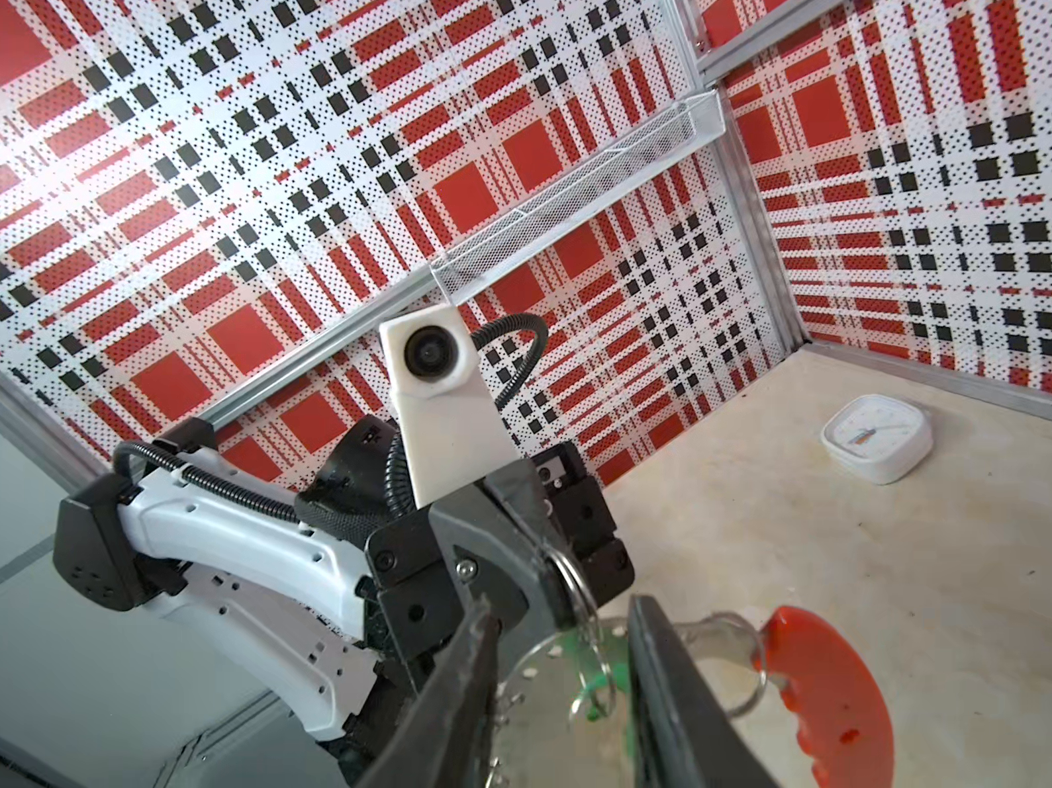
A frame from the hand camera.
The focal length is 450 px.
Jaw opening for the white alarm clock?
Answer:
0.099 metres
